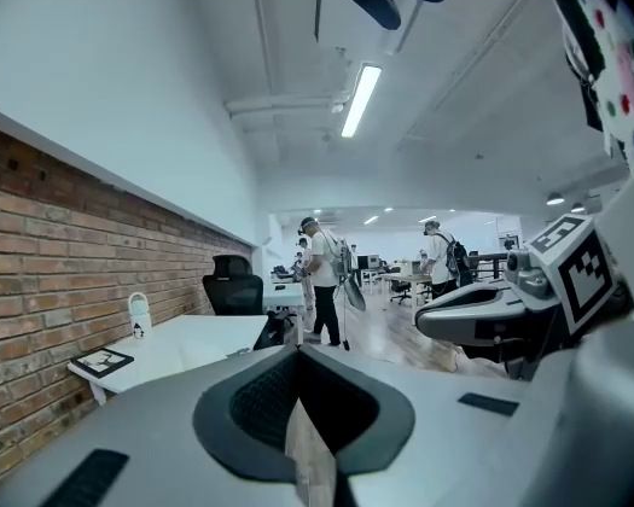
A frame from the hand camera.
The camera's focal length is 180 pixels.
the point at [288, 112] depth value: 179 cm.
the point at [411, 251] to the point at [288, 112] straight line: 451 cm.
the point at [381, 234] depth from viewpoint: 496 cm.
